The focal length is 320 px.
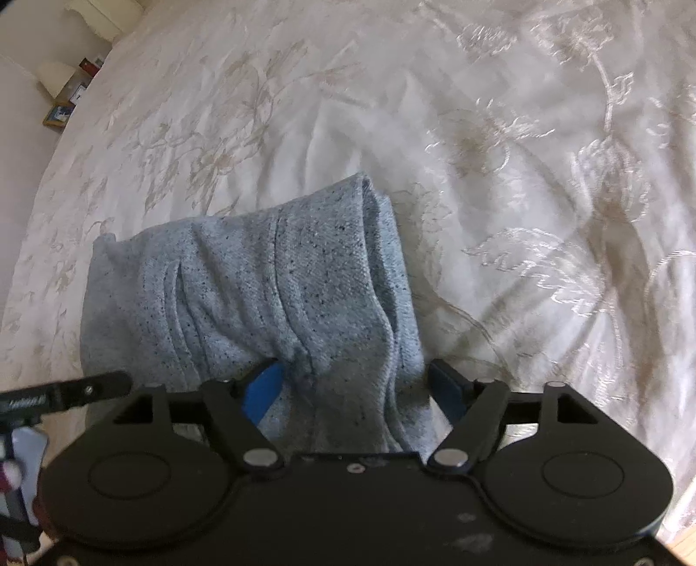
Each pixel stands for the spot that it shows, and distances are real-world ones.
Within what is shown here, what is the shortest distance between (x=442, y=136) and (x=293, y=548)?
0.574 feet

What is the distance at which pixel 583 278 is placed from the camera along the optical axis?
0.403 ft

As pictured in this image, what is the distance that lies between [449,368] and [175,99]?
403mm

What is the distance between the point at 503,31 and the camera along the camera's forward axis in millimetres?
157

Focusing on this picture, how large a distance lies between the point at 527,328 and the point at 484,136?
99 millimetres

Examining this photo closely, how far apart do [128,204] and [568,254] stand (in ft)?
1.188

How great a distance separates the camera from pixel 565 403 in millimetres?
76

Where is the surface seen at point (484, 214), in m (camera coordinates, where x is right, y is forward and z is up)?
(0.059, 0.140, 0.035)

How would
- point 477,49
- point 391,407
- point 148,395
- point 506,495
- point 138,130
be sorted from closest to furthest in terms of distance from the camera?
1. point 506,495
2. point 148,395
3. point 391,407
4. point 477,49
5. point 138,130

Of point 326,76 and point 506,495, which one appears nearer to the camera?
point 506,495

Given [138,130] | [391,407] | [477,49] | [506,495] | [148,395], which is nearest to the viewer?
[506,495]

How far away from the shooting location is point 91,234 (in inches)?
11.18

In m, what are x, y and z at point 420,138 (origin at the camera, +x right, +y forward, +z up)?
(0.033, 0.156, 0.080)

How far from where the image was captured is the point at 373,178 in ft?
0.523

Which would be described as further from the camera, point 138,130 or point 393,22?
point 138,130

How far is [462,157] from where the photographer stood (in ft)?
0.482

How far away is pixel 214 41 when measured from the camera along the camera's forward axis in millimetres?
312

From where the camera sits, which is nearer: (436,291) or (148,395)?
(148,395)

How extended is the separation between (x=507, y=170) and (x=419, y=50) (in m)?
0.114

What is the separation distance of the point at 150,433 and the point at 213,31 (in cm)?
53.0

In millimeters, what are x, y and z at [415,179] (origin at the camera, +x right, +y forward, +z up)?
(29, 152, 55)

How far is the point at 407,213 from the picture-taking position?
0.151 m

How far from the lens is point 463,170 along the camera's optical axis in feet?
0.478
